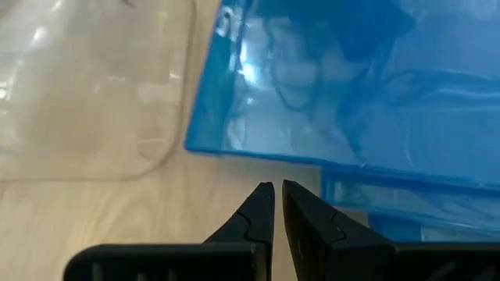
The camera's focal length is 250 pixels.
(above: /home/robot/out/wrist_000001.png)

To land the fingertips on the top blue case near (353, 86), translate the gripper 4.5 cm right, 3.8 cm up and 4.4 cm forward.
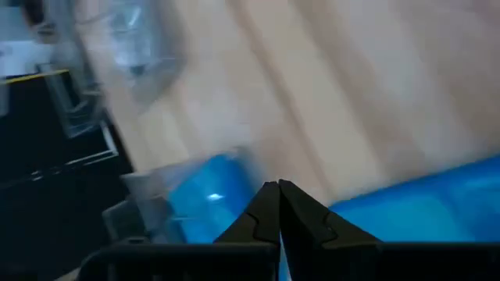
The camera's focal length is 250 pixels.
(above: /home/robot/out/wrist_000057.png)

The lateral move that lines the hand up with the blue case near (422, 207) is 7.6 cm right.
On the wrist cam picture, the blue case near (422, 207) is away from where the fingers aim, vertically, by 1.8 cm down.
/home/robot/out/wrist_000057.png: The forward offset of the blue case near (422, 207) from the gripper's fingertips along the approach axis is 1.1 cm.
